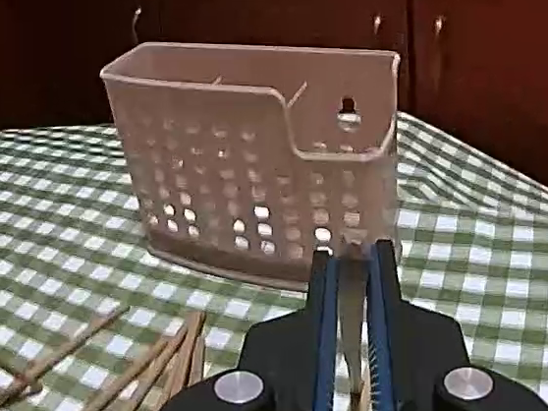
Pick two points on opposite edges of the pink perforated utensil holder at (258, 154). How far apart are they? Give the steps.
Real size ≈ 15.6 cm
Opposite edges: (243, 277), (252, 46)
Size in the image = √((252 − 243)² + (277 − 46)²) = 231 px
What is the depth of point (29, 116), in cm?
102.1
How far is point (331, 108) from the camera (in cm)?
38.9
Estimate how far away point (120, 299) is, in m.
0.386
